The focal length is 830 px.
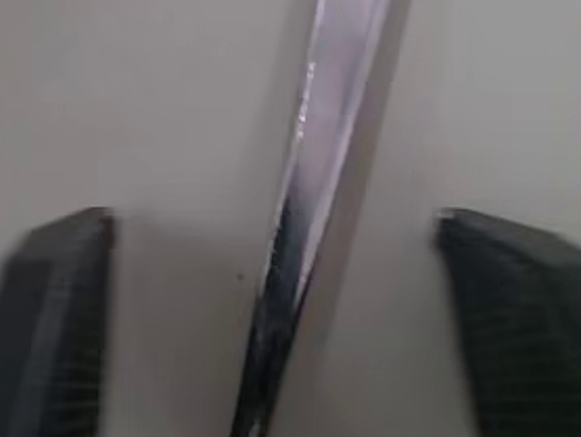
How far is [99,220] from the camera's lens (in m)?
0.10

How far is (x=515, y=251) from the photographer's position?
0.09m

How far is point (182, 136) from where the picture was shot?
108mm

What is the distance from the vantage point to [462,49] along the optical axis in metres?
0.11

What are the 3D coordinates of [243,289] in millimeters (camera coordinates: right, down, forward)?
(-6, 9, 103)

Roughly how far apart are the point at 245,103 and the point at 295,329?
0.099 ft

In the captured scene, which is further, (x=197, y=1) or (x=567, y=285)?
(x=197, y=1)

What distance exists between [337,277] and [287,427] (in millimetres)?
19

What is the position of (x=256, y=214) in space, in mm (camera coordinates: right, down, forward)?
(-4, -1, 105)

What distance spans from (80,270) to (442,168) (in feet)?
0.16

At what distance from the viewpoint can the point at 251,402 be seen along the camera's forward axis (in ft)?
0.33

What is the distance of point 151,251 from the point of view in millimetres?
104

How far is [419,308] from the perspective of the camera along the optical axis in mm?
103

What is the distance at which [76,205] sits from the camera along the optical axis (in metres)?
0.10

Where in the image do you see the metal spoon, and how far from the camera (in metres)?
(343,59), 0.108 metres

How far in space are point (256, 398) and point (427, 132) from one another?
40 mm
